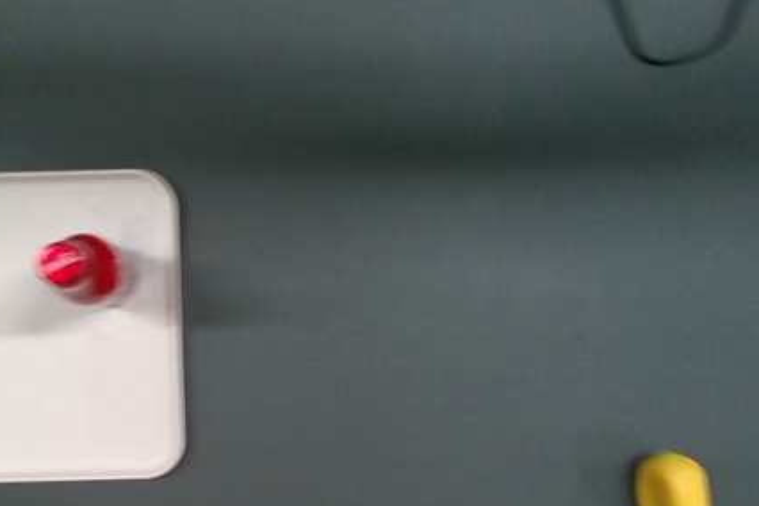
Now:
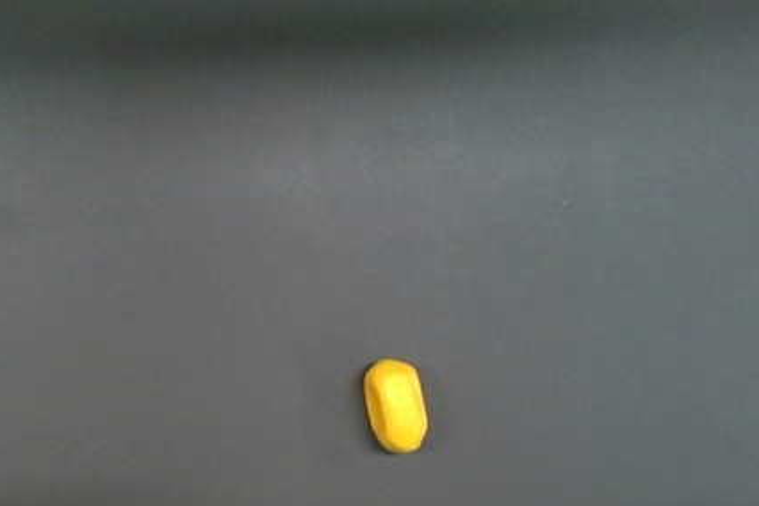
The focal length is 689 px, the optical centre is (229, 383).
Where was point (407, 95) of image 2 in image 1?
[690, 204]
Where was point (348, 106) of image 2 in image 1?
[635, 212]
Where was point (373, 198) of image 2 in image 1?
[653, 299]
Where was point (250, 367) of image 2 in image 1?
[528, 456]
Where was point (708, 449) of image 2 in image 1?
out of view
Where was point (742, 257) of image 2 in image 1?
out of view
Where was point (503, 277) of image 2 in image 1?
out of view
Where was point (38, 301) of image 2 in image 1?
[329, 387]
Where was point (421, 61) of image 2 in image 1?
[705, 174]
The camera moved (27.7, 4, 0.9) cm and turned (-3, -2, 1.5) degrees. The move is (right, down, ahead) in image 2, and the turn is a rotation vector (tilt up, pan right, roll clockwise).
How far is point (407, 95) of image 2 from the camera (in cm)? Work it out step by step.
Same point in image 1: (690, 204)
Lens distortion: small
Corrected for the turn = (690, 204) rotated by (3, 2, -1.5) degrees = (728, 147)
Parallax in x = 728 − 407 = 321 px
Pixels from centre = 728 − 229 = 499 px
Depth = (focal length × move right − pixels from centre × move ahead) ÷ parallax = (689 × 27.7 − 499 × 0.9) ÷ 321 = (19085.3 − 449.1) ÷ 321 = 18636.2 ÷ 321 = 58.1 cm
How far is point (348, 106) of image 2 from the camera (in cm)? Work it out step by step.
Same point in image 1: (635, 212)
Lens distortion: small
Corrected for the turn = (635, 212) rotated by (3, 2, -1.5) degrees = (669, 158)
Parallax in x = 669 − 348 = 321 px
Pixels from centre = 669 − 229 = 440 px
Depth = (focal length × move right − pixels from centre × move ahead) ÷ parallax = (689 × 27.7 − 440 × 0.9) ÷ 321 = (19085.3 − 396) ÷ 321 = 18689.3 ÷ 321 = 58.2 cm
